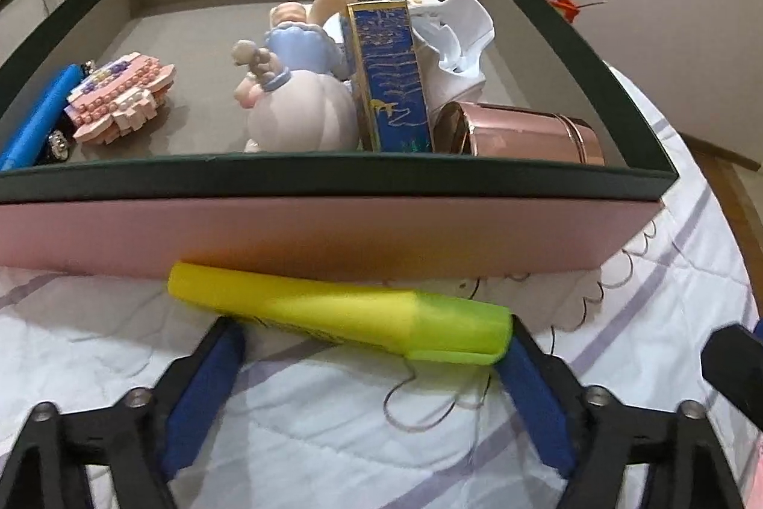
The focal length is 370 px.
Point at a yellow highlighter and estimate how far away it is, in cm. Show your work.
Position in the image: (337, 312)
Edges: (333, 341), (343, 283)
Apparent size = √((343 − 333)² + (341 − 283)²) = 59 px
Physical size ≈ 1.7 cm
Depth = focal length × physical size ÷ apparent size = 370 × 1.7 ÷ 59 = 10.7 cm
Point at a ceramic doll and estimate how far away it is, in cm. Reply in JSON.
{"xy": [289, 90], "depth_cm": 11.1}
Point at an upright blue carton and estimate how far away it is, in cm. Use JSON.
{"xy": [391, 78], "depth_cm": 10.7}
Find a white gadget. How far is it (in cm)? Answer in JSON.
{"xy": [457, 35], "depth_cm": 14.2}
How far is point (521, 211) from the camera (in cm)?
9.6
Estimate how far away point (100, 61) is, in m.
0.186
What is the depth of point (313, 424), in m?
0.098
